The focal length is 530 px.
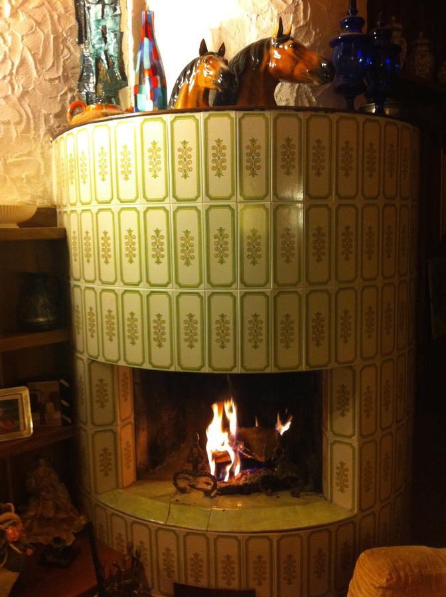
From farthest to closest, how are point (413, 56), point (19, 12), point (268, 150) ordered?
1. point (413, 56)
2. point (19, 12)
3. point (268, 150)

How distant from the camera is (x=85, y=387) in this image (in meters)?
1.93

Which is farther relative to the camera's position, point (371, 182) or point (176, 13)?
point (176, 13)

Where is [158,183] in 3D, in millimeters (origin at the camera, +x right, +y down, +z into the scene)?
(-198, -357, 1636)

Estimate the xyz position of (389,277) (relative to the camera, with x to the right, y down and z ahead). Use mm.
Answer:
(572, -72, 1810)

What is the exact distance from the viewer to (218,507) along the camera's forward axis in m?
1.87

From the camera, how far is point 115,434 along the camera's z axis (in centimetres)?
197

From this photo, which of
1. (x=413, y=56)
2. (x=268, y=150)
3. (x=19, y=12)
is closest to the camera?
(x=268, y=150)

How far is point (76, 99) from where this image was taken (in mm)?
2053

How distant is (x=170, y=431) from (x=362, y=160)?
129 cm

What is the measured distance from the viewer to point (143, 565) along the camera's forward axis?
6.11 ft

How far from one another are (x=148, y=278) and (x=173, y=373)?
0.55m

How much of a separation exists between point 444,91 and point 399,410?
180 cm

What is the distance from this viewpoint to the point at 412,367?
6.66 ft

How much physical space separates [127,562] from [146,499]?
0.25 metres

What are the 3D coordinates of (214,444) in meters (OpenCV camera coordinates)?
(-0.04, 0.57, 2.08)

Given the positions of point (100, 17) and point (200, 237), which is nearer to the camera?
point (200, 237)

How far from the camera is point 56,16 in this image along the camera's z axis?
1.98 m

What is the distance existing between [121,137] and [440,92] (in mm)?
1920

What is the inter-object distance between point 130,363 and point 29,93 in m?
1.08

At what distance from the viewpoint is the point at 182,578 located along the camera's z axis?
1810 millimetres

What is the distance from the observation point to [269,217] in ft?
5.24

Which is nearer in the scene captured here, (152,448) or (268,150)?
(268,150)
